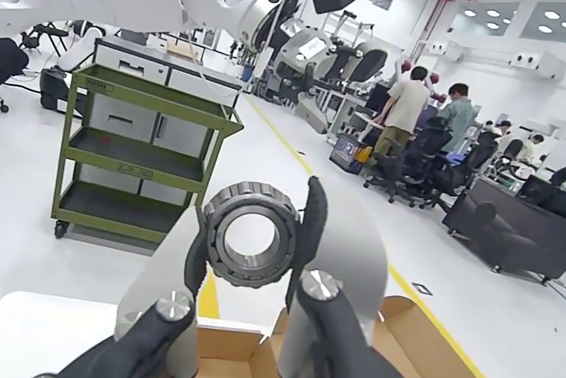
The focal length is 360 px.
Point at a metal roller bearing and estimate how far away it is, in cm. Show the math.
Pixel: (237, 200)
Endpoints: (247, 181), (258, 286)
Span in the image = √((258 - 247)² + (286 - 181)²) = 106 px
Real span ≈ 3.8 cm
Depth = focal length × real span / span in the image = 360 × 3.8 / 106 = 12.9 cm
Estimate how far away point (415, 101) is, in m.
3.456
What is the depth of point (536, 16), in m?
5.127
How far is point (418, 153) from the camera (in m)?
3.427
